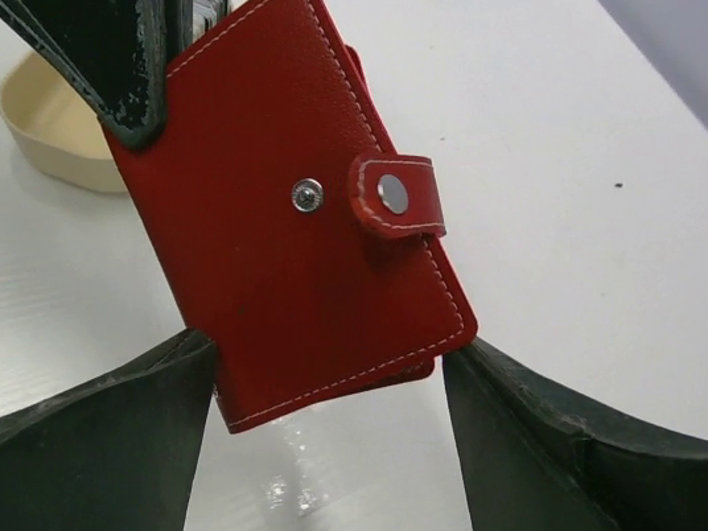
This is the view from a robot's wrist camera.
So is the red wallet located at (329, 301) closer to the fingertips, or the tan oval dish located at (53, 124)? the red wallet
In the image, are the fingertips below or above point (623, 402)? above
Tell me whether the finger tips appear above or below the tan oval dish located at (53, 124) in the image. below
